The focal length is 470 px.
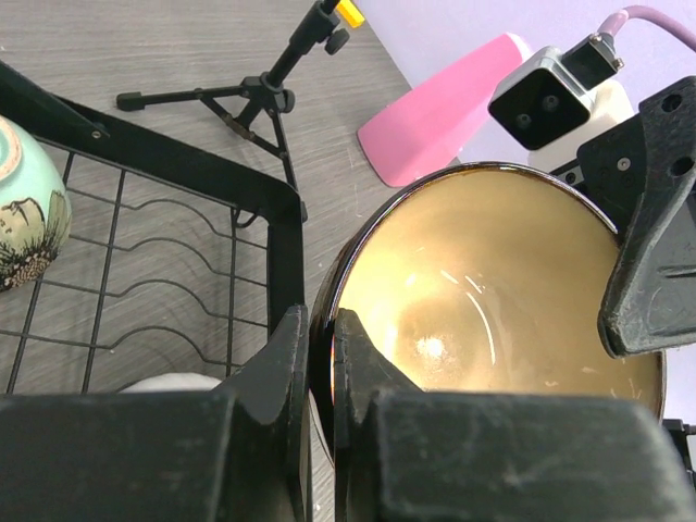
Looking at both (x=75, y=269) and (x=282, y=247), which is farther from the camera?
(x=282, y=247)

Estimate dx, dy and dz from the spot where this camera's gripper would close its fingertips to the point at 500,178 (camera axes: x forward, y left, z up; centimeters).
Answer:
(1.0, -6.0, 4.6)

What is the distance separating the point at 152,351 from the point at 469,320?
0.774 feet

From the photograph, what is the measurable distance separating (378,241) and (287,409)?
85 mm

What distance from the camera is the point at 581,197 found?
167 mm

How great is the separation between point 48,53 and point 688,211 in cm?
44.7

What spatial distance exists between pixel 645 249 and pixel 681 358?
675 mm

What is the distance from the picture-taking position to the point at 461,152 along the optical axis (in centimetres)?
75.2

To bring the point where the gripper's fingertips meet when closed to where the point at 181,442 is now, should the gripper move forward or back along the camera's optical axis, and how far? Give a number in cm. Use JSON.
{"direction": "back", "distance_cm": 11.6}

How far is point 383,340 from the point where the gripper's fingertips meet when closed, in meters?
0.027

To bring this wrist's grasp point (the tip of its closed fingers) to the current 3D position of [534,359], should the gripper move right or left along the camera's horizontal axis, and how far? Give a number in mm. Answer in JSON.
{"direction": "right", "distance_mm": 78}

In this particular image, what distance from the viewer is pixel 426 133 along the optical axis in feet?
1.783

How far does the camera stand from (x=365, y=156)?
0.589 m

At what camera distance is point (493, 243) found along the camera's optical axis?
172 mm

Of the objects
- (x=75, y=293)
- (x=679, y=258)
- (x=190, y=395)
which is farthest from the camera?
(x=75, y=293)

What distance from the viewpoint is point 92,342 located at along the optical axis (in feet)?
0.930

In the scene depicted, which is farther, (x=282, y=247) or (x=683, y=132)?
(x=282, y=247)

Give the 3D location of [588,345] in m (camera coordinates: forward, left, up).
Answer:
(0.172, -0.087, -0.030)

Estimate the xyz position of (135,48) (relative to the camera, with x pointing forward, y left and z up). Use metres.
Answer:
(0.434, 0.201, 0.201)

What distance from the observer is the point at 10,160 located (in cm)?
23.3

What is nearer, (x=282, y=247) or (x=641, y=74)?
(x=282, y=247)

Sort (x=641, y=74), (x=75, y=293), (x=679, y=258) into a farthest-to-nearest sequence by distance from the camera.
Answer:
(x=641, y=74)
(x=75, y=293)
(x=679, y=258)

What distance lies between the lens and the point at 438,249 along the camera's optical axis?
16.8 centimetres

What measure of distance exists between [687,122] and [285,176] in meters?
0.332

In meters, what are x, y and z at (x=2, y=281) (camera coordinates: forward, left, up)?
(0.251, 0.192, -0.011)

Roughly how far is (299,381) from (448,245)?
0.304 feet

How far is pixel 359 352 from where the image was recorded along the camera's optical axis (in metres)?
0.104
